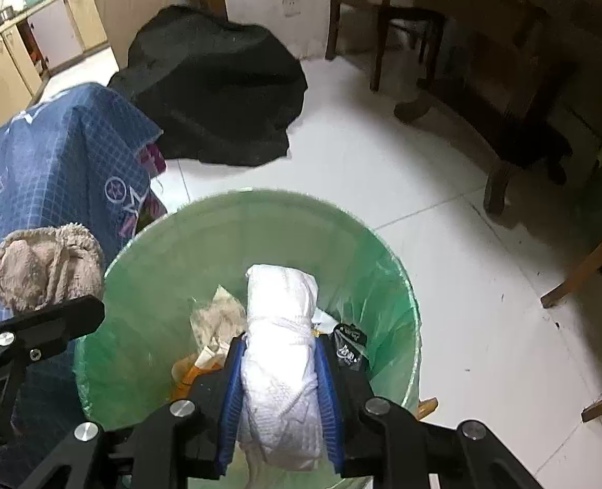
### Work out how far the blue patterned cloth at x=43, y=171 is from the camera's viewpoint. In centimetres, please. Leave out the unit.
26.9

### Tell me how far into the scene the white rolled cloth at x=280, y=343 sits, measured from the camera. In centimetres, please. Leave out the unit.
10.9

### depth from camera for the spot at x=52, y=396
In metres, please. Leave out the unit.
0.178

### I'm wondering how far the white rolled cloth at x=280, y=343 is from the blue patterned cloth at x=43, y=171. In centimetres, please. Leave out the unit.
34.7

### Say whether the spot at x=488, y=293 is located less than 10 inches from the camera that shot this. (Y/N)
N

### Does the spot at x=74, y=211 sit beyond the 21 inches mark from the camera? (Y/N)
N

